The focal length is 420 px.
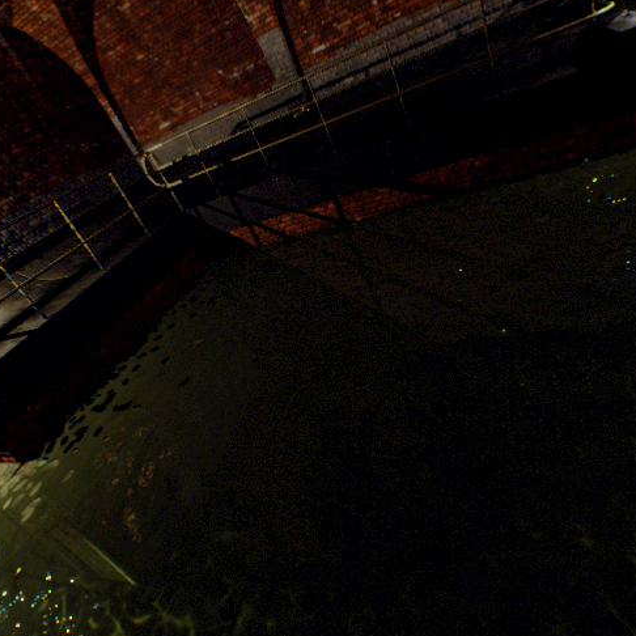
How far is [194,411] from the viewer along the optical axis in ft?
26.3

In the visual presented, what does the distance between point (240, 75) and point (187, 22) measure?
1.45m

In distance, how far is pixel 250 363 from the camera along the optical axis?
979 cm

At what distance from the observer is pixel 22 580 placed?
833 cm

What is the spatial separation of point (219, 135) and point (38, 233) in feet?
14.5

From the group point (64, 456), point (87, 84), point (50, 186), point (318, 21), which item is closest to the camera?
point (64, 456)

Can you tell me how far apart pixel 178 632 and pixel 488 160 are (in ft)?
27.5

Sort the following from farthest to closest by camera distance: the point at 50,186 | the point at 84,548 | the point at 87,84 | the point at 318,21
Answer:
1. the point at 87,84
2. the point at 50,186
3. the point at 318,21
4. the point at 84,548

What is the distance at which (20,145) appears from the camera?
25.2ft

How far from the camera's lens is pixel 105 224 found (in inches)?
345

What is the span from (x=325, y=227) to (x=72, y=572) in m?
7.65

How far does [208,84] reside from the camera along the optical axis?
875 cm

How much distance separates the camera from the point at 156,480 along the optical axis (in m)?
7.06

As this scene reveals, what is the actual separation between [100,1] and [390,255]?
8275 mm

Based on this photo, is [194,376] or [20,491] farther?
[194,376]

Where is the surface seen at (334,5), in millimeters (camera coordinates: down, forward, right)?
(-5808, 7264, 296)

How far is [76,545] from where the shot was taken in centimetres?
675

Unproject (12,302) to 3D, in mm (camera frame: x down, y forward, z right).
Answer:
(-268, 6641, -5017)

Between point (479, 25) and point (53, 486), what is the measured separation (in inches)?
383

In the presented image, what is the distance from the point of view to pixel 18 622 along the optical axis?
7.93 m

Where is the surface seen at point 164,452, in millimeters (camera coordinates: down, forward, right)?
(2243, 7270, -2639)

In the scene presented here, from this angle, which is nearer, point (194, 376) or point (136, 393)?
point (136, 393)

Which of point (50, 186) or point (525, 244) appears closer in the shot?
point (525, 244)
